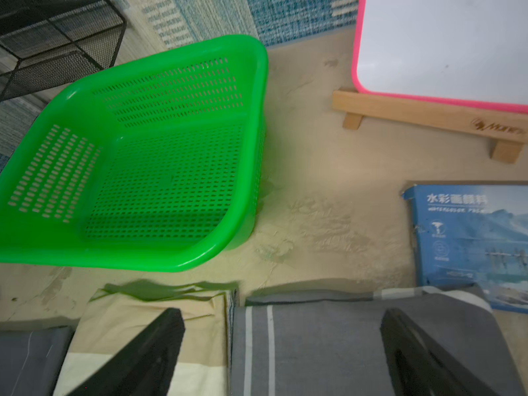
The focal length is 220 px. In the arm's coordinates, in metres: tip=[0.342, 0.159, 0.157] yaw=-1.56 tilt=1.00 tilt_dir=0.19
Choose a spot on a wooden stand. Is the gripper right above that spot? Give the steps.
Wooden stand: at (515, 129)
Going straight down, the gripper lands at: (321, 327)
Gap right in the image ~ 0.177 m
Gap up in the image ~ 0.134 m
Image right, in the arm's axes = (cos(yaw), sin(yaw)) = (cos(-1.56), sin(-1.56)) = (0.011, -1.000)
Image up, in the arm's axes = (-sin(yaw), cos(yaw)) = (1.000, 0.011)
Move = gap right * image right + gap up * image up = 0.177 * (0.011, -1.000) + 0.134 * (1.000, 0.011) = (0.136, -0.176) m
New position = tip + move = (0.342, 0.159) + (0.136, -0.176) = (0.478, -0.017) m
Length of the move = sqrt(0.136**2 + (-0.176)**2) = 0.222 m
Lined up (within 0.02 m)? 0.222 >= 0.02, so no
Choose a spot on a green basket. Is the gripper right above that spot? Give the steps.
Green basket: at (128, 183)
Going straight down, the gripper lands at: (321, 327)
Gap right in the image ~ -0.302 m
Gap up in the image ~ 0.193 m
Image right, in the arm's axes = (cos(yaw), sin(yaw)) = (cos(-1.56), sin(-1.56)) = (0.011, -1.000)
Image up, in the arm's axes = (-sin(yaw), cos(yaw)) = (1.000, 0.011)
Move = gap right * image right + gap up * image up = -0.302 * (0.011, -1.000) + 0.193 * (1.000, 0.011) = (0.190, 0.304) m
New position = tip + move = (0.342, 0.159) + (0.190, 0.304) = (0.532, 0.463) m
Length of the move = sqrt(0.190**2 + 0.304**2) = 0.358 m
Lined up (within 0.02 m)? 0.358 >= 0.02, so no
